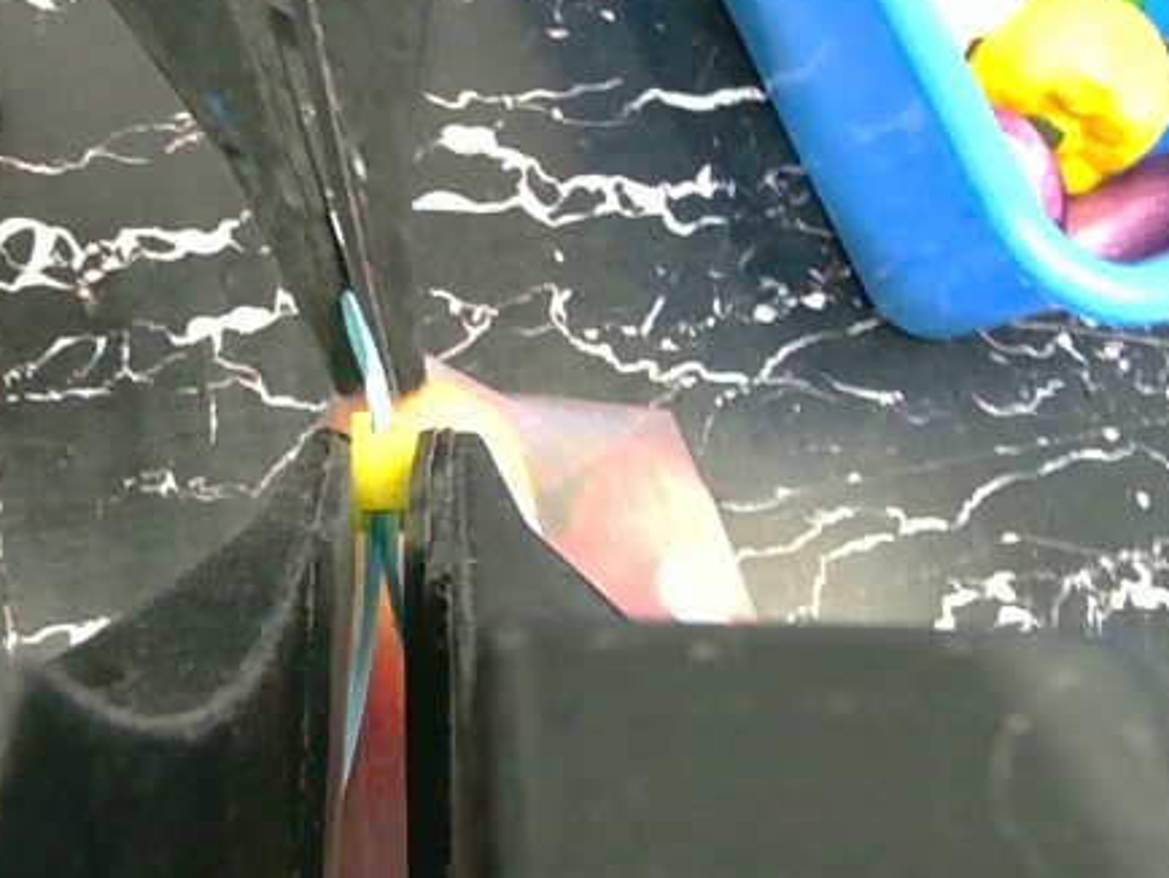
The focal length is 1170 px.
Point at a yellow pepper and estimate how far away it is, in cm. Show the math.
Pixel: (1070, 63)
Edge pixels: (1022, 7), (1149, 150)
Span in pixels = √((1149 − 1022)² + (150 − 7)²) = 191 px
Physical span ≈ 7.0 cm
Distance = focal length × physical span / span in pixels = 1170 × 7.0 / 191 = 42.9 cm
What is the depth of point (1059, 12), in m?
0.435
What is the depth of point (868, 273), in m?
0.438
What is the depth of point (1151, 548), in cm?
43.8
